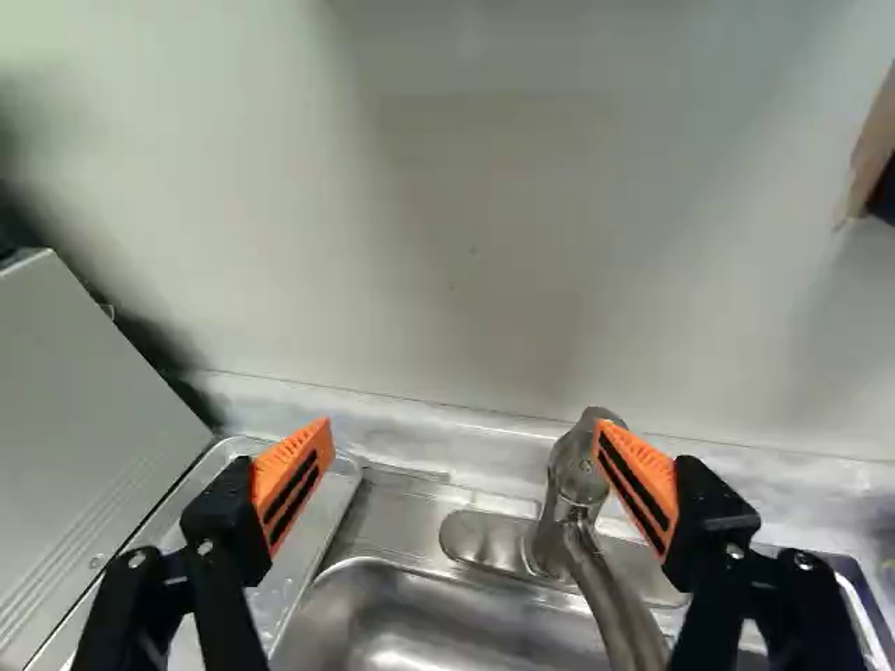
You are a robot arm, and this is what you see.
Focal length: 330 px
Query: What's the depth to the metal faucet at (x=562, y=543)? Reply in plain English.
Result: Seen from the camera, the metal faucet at (x=562, y=543) lies at a depth of 0.264 m.
